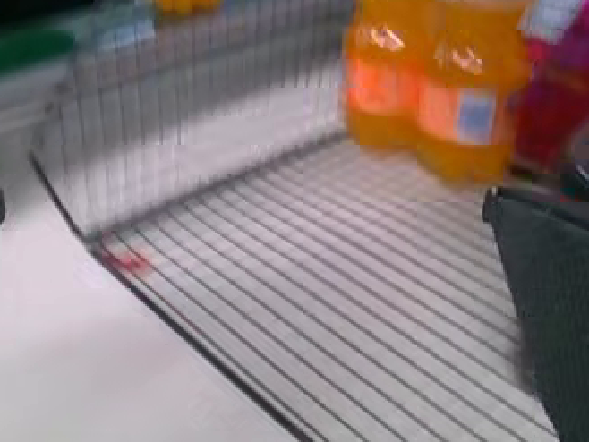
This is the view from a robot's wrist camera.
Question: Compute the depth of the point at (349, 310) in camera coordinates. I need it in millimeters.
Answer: Along the camera's viewing axis, the point at (349, 310) is 370 mm out.

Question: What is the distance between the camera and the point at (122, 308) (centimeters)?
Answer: From the lens, the point at (122, 308) is about 36.2 cm away.

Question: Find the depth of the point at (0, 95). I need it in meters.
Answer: In camera coordinates, the point at (0, 95) has a depth of 0.439 m.

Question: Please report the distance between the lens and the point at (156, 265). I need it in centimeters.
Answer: In this image, the depth of the point at (156, 265) is roughly 39.4 cm.

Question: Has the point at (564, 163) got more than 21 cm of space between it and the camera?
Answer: yes

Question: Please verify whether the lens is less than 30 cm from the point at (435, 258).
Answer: no

